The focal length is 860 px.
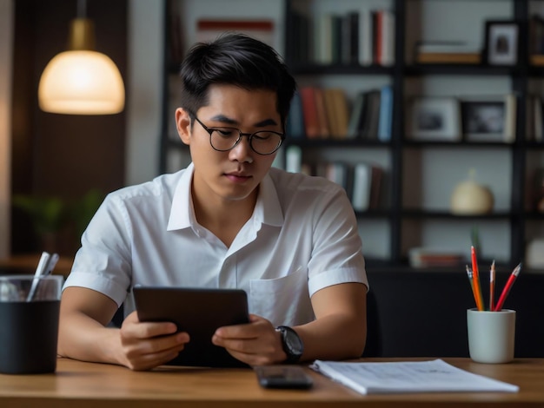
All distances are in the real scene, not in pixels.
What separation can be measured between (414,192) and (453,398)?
3.92 m

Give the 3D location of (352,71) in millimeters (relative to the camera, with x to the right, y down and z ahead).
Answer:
(453, -747, 4871)

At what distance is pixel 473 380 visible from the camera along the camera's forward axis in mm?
1344

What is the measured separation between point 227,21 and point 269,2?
0.90ft

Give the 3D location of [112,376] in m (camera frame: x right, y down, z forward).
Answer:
(-0.26, 0.28, 1.40)

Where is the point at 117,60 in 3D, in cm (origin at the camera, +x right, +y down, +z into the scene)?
(-89, -83, 499)

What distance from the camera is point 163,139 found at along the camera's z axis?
4.84 m

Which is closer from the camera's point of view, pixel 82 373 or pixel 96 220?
pixel 82 373

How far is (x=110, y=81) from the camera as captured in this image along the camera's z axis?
4426 millimetres

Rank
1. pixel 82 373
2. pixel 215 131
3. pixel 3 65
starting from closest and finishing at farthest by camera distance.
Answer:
pixel 82 373 < pixel 215 131 < pixel 3 65

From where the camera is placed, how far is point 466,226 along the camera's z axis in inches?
200

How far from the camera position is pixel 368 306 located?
1.98m

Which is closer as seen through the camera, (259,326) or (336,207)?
(259,326)

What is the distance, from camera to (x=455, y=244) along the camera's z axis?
5.09m

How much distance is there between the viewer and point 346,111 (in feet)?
16.1

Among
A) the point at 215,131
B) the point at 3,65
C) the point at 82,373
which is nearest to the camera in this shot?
the point at 82,373

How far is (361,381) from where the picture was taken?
1300mm

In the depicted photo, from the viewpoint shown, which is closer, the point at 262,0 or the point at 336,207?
the point at 336,207

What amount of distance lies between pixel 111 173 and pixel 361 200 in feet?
4.73

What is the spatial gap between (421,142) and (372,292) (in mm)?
2980

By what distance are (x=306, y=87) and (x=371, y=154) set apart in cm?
55

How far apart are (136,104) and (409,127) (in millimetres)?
1594

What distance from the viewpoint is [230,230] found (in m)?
2.00
